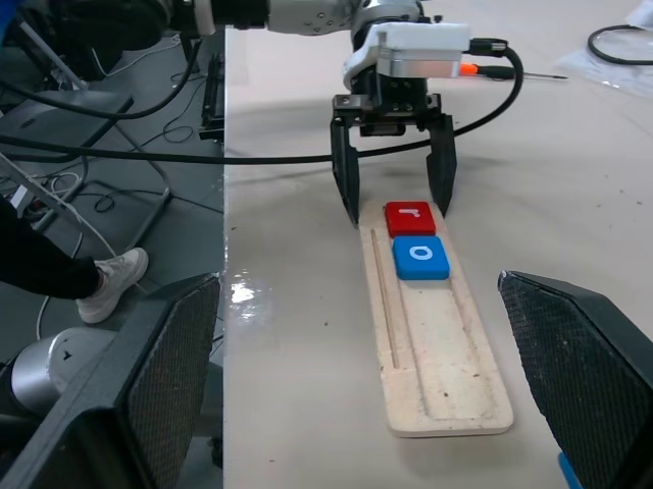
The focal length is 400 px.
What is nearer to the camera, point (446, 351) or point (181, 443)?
point (181, 443)

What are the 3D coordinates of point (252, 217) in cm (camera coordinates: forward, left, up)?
(30.3, 5.2, 2.0)

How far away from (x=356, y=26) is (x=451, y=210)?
0.150 metres

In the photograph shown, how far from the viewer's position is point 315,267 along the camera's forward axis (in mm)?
265

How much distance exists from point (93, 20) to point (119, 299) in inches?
42.68

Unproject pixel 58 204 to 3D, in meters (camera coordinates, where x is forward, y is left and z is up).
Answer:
(1.186, 0.782, 0.119)

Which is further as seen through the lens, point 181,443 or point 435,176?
point 435,176

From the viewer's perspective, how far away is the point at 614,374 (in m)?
0.062

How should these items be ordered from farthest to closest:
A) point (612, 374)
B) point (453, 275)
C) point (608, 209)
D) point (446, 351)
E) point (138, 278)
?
1. point (138, 278)
2. point (608, 209)
3. point (453, 275)
4. point (446, 351)
5. point (612, 374)

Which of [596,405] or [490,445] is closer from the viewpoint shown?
[596,405]

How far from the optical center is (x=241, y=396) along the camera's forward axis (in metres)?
0.208

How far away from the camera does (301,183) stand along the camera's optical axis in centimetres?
32.8

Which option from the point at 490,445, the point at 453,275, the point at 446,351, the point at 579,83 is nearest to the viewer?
the point at 490,445

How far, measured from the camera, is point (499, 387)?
0.202 meters

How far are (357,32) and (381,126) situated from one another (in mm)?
68

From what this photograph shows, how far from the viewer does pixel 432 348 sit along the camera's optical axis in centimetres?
21.9

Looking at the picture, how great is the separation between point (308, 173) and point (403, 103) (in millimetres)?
99

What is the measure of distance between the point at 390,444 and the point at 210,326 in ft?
0.444

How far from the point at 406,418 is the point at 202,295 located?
0.485 ft

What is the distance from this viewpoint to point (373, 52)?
244 millimetres

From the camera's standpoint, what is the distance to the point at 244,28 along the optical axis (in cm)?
30.7

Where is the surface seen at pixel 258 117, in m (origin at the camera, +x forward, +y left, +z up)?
(0.408, 0.064, 0.129)

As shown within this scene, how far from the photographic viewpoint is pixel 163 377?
0.066 meters
